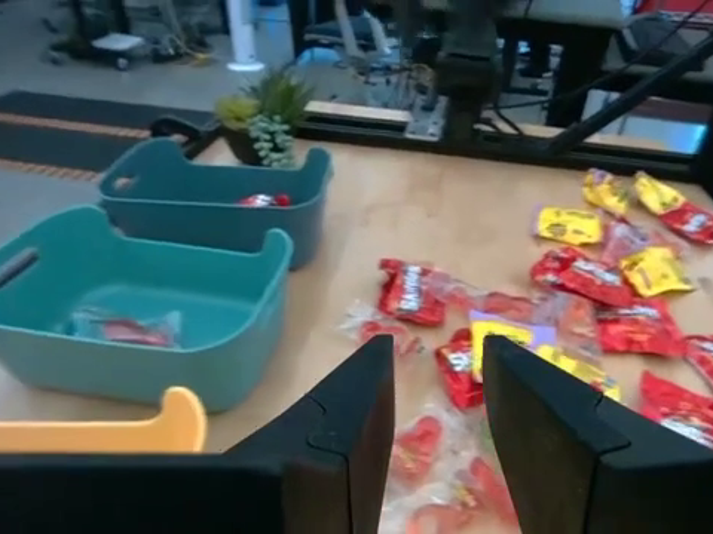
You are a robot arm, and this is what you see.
In the image, to point at the yellow bin @ (173, 432), up or down for the end effector? Reply in plain English.
Aiming the end effector at the yellow bin @ (173, 432) requires, in the camera image, a move down.
Estimate depth: the yellow bin @ (173, 432). Reply in plain English.
From the lens, the yellow bin @ (173, 432) is about 10.4 inches away.
What distance is the teal bin @ (70, 267) from the robot's fingertips? Reply in plain English.
Right now, the teal bin @ (70, 267) is 16.0 inches from the gripper tips.
Test item: indicate whether the yellow bin @ (173, 432) is located left or right of the gripper. Reply in plain English.
To line up with the yellow bin @ (173, 432), the gripper must shift left.
